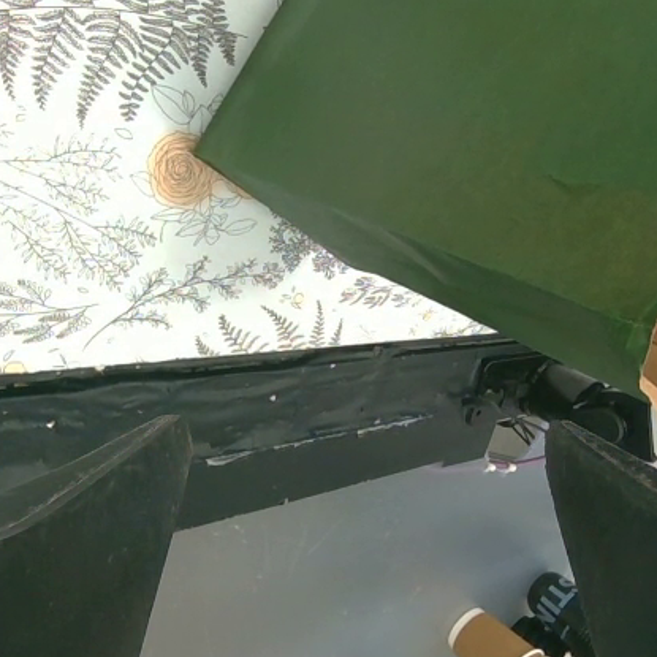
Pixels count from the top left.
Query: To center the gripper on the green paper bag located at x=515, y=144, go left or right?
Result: right
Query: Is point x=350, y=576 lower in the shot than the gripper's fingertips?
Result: yes
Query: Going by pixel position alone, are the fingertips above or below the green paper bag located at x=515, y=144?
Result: below
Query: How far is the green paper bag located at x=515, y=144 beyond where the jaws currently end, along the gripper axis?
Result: 85 mm
